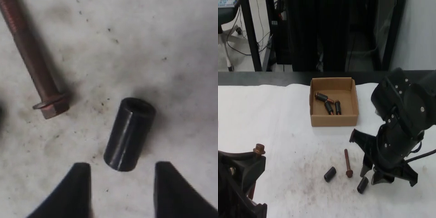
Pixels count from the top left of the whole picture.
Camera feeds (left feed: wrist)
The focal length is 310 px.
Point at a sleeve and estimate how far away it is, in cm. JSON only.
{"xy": [130, 132], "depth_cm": 14.9}
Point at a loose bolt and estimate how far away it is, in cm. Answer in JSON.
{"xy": [28, 49], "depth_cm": 15.8}
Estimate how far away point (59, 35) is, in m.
0.16
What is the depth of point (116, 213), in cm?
18.4
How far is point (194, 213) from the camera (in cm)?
8.0
